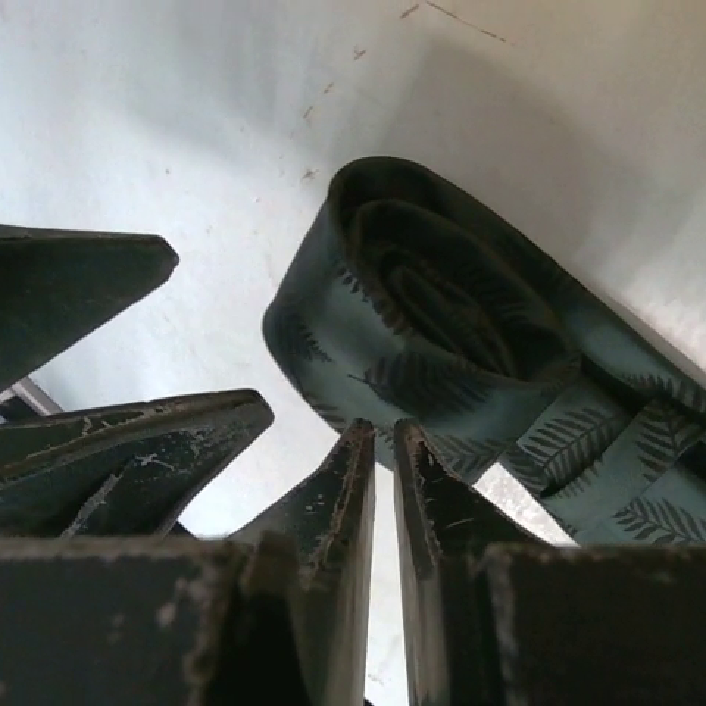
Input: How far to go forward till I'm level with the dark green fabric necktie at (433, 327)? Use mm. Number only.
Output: 24
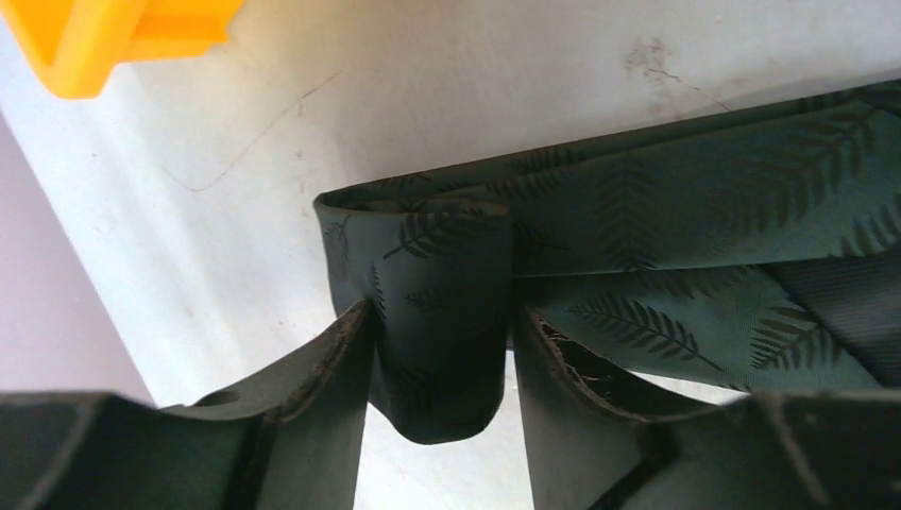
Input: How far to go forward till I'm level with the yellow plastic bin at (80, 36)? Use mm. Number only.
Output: 67
